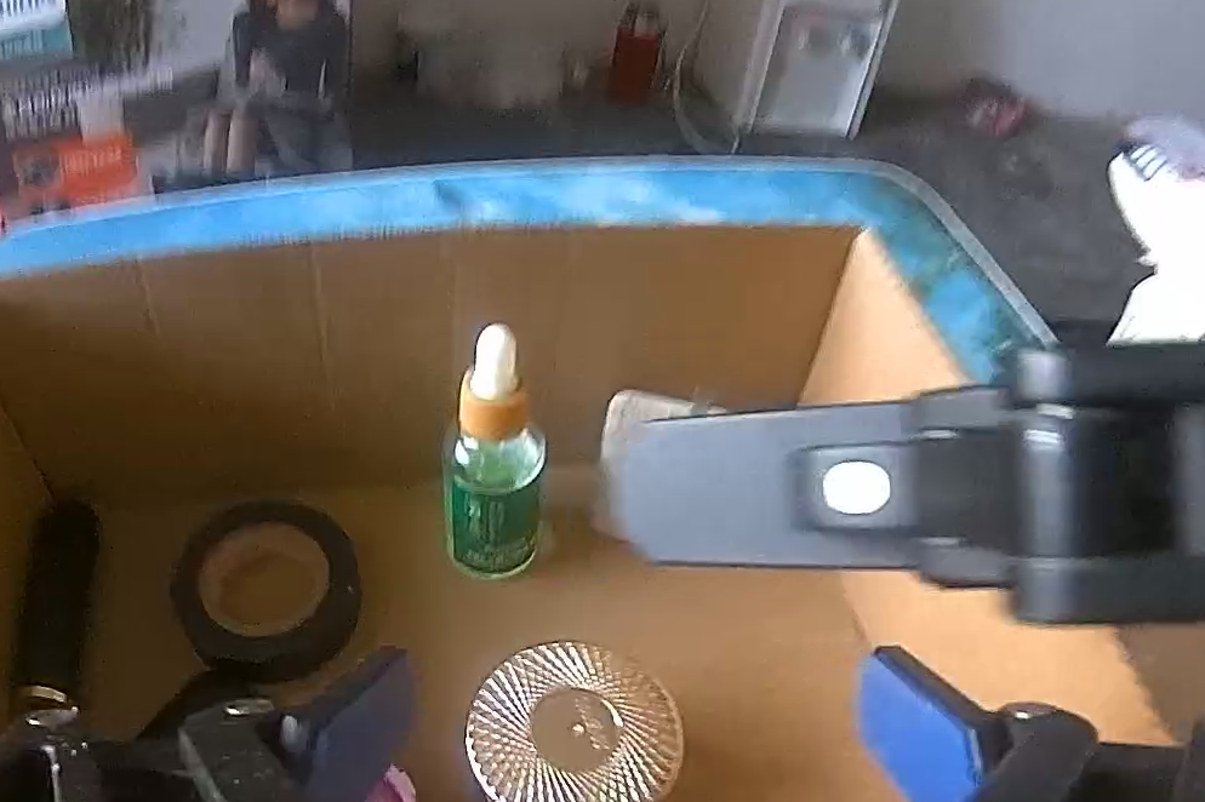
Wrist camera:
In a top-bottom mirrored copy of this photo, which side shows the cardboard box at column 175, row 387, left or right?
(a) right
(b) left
b
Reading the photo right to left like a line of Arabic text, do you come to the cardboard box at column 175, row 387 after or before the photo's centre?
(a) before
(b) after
b
